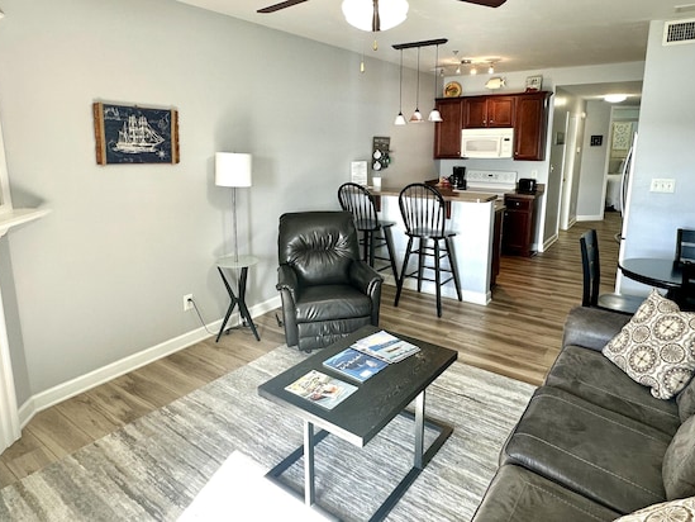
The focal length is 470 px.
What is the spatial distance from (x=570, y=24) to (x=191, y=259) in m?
3.58

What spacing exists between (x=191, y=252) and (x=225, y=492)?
1.97 m

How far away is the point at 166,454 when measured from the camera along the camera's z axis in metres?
2.37

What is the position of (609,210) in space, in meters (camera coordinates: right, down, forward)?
(6.10, -1.16, 10.97)

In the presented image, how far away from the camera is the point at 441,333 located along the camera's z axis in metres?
3.91

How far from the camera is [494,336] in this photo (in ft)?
12.7

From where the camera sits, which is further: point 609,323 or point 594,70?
point 594,70

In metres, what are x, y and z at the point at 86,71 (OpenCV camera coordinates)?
(-1.53, -1.11, 2.78)

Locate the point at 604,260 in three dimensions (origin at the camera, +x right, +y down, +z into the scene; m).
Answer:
(3.53, -0.01, 6.48)

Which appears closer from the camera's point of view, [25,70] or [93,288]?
[25,70]

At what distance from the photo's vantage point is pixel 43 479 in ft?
7.18

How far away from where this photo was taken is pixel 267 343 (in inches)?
145

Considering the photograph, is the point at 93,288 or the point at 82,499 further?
the point at 93,288

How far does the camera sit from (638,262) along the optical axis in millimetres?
3368

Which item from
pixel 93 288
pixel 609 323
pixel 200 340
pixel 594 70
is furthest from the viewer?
pixel 594 70

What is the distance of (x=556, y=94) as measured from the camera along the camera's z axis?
247 inches

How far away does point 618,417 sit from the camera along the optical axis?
1867 millimetres

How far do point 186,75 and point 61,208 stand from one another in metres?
1.28

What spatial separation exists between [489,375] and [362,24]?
229 cm

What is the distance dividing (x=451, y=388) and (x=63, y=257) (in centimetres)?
250

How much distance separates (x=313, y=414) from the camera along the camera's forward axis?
6.03 feet

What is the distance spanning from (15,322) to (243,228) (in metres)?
1.80

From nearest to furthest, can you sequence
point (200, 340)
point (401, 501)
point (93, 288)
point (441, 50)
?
point (401, 501), point (93, 288), point (200, 340), point (441, 50)
